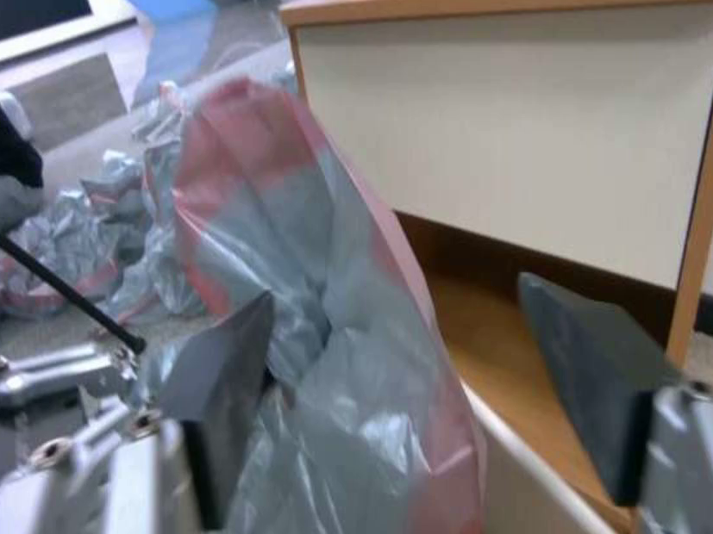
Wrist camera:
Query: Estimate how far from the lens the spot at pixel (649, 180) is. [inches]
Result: Close to 11.5 in.
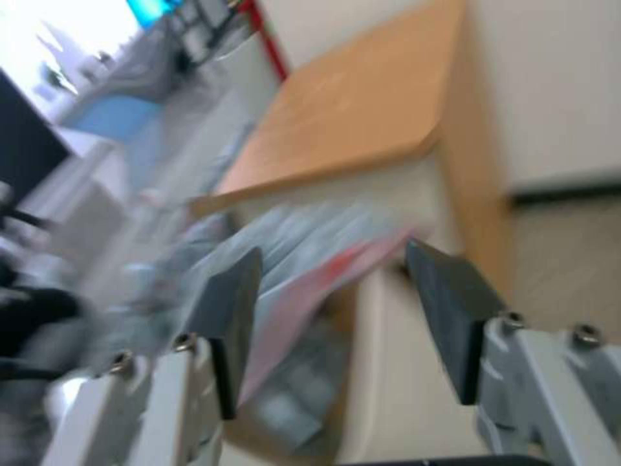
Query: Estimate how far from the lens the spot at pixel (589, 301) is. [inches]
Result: Close to 27.1 in.
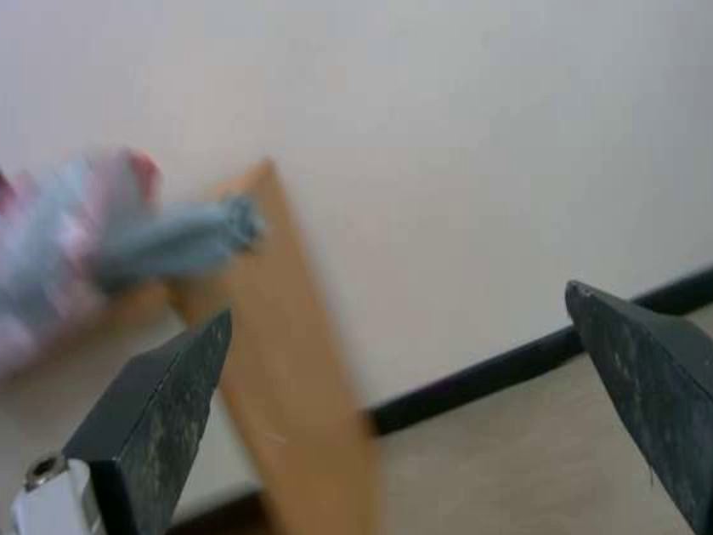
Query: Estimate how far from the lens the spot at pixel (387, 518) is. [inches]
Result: Close to 26.0 in.
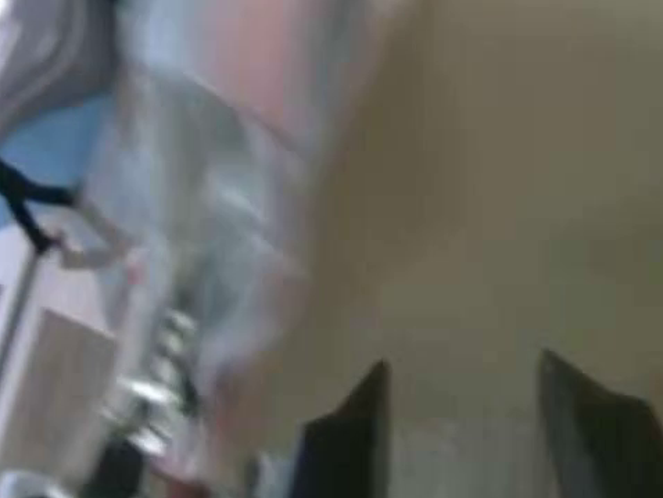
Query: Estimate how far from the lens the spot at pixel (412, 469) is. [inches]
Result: Close to 33.2 in.
